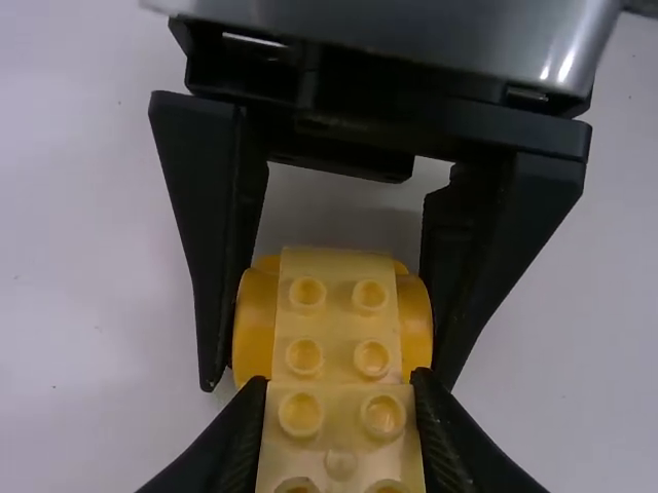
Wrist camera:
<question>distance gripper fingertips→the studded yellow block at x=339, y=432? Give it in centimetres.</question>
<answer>1.3 cm from the fingertips.</answer>
